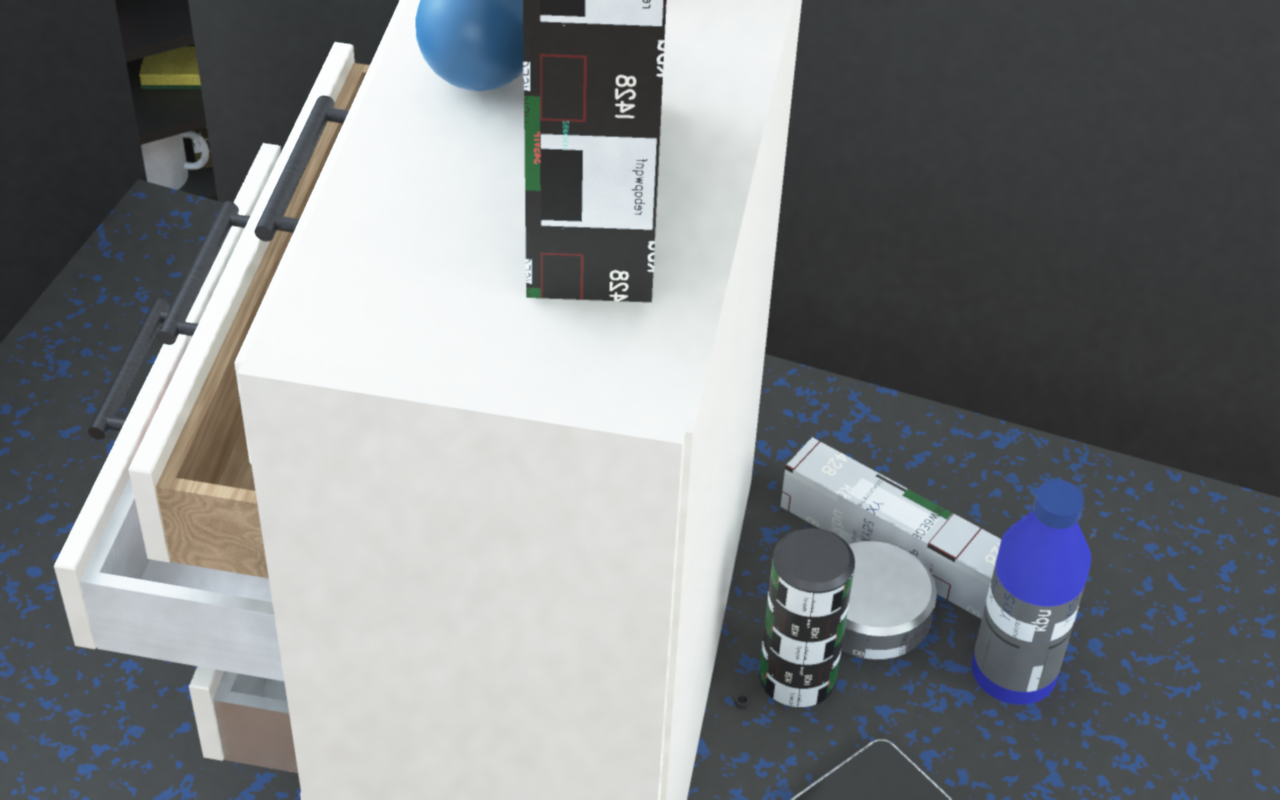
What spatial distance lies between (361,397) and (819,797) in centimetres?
54.1

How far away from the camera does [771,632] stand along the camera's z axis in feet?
4.554

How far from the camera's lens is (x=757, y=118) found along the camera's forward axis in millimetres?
1112

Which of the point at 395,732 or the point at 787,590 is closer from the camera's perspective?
the point at 395,732

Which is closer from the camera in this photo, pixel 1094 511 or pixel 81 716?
pixel 81 716

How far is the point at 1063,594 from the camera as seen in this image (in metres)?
1.353

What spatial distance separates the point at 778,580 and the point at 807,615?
30mm

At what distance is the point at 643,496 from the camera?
3.209ft

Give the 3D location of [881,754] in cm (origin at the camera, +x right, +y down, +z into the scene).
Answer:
(16.1, 23.6, 139.6)

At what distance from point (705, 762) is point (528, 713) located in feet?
0.999

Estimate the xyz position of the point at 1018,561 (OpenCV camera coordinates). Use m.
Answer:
(0.243, 0.104, 1.351)

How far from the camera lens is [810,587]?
1.335m

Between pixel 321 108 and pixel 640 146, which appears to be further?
pixel 321 108

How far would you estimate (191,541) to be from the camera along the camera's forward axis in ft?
3.645

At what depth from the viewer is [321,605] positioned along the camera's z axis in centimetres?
108.6

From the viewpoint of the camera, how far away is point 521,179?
1.072 metres

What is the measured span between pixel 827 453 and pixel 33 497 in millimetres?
582
